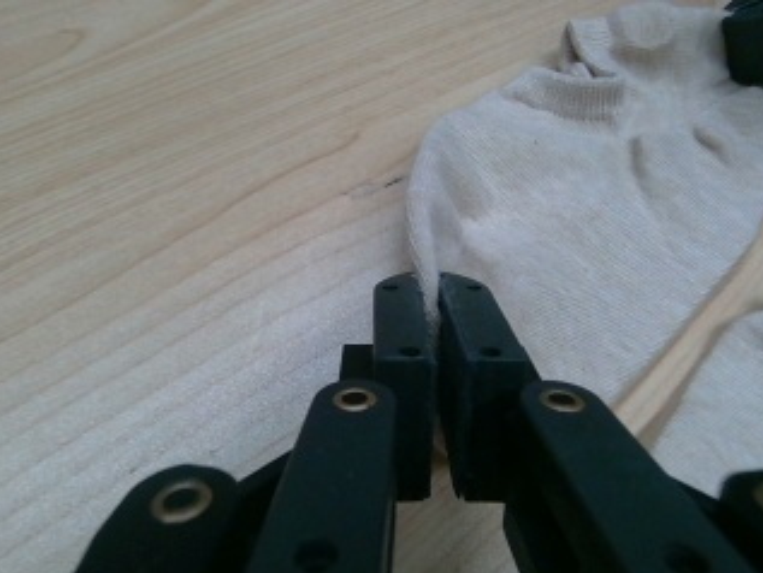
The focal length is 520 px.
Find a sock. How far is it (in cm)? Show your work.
Location: (598, 179)
Edges: (490, 95), (718, 280)
Size in the image = sqrt((718 - 490)^2 + (280 - 95)^2) = 294 px
Real size ≈ 8.4 cm
Distance = focal length * real size / size in the image = 520 * 8.4 / 294 = 14.9 cm
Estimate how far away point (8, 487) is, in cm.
9.9
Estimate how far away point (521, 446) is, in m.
0.071
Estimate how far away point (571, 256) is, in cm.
12.5
